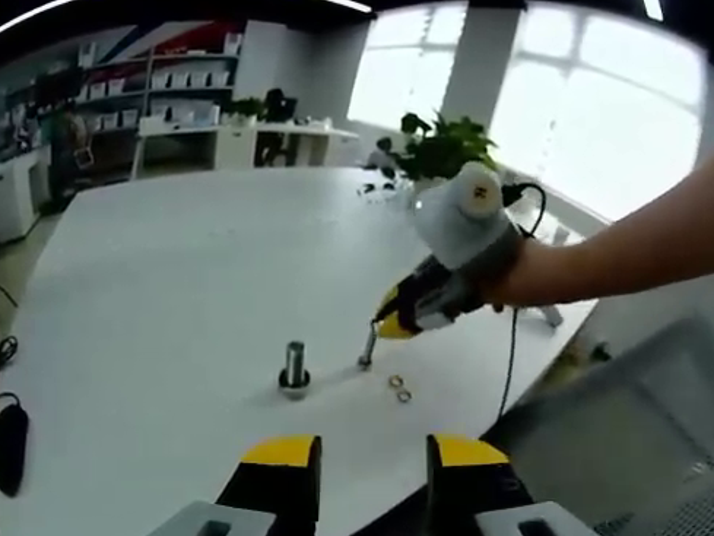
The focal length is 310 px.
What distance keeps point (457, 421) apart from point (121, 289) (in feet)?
1.74

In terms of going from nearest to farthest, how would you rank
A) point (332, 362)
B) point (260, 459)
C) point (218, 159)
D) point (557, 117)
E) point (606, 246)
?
1. point (260, 459)
2. point (606, 246)
3. point (332, 362)
4. point (557, 117)
5. point (218, 159)

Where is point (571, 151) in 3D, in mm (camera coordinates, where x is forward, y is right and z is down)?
(2050, 1805, -1057)

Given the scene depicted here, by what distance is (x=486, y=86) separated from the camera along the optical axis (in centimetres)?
241.6

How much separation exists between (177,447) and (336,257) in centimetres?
45.4

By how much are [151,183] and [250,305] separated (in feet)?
2.60

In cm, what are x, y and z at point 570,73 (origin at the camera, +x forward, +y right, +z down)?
(182.6, 181.2, -177.4)

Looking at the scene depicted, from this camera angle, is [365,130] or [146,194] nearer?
[146,194]

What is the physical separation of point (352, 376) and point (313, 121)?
377.1 cm

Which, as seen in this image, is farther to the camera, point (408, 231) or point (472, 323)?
point (408, 231)

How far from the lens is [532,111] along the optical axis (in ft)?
7.27

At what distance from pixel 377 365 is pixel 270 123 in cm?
354.3

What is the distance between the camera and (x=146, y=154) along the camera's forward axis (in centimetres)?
381.0

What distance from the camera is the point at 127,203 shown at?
70.1 centimetres

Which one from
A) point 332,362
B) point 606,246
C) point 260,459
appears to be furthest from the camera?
point 332,362

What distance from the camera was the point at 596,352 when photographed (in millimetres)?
1918

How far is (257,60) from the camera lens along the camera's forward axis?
13.823 ft

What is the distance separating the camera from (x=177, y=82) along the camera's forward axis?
3638 millimetres

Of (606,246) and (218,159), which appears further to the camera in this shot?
(218,159)

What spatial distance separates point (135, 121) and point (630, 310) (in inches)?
251.34

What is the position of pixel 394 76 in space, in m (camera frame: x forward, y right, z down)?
(3.490, 0.465, -2.526)

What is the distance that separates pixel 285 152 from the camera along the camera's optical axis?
388.0 centimetres

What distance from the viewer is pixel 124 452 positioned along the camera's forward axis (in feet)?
0.65
